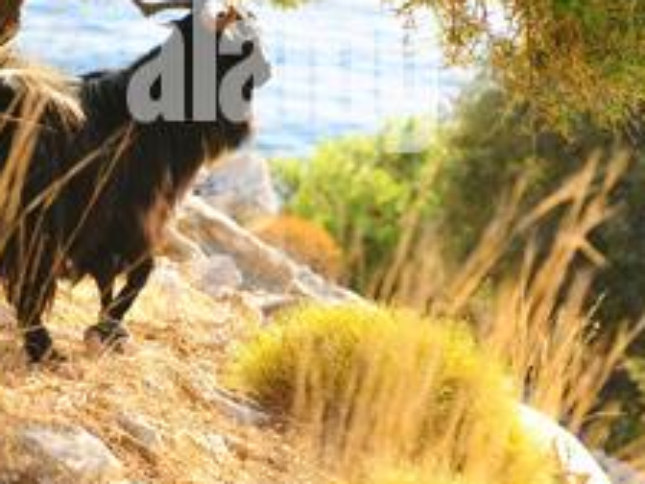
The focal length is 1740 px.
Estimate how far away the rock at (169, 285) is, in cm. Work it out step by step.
Edges: (150, 277), (188, 294)
Actual size ≈ 27.5 cm
Apparent size = sqrt((188 - 150)^2 + (294 - 277)^2) = 42 px
Distance from the camera = focal length * actual size / apparent size = 1740 * 27.5 / 42 = 1139.3 cm
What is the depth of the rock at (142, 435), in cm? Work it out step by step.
Edges: (117, 417), (161, 448)
Actual size ≈ 21.6 cm
Apparent size = sqrt((161 - 117)^2 + (448 - 417)^2) = 54 px
Distance from the camera = focal length * actual size / apparent size = 1740 * 21.6 / 54 = 696.0 cm
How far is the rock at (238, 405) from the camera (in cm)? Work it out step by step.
Edges: (207, 392), (267, 423)
Actual size ≈ 30.4 cm
Apparent size = sqrt((267 - 207)^2 + (423 - 392)^2) = 68 px
Distance from the camera = focal length * actual size / apparent size = 1740 * 30.4 / 68 = 777.9 cm
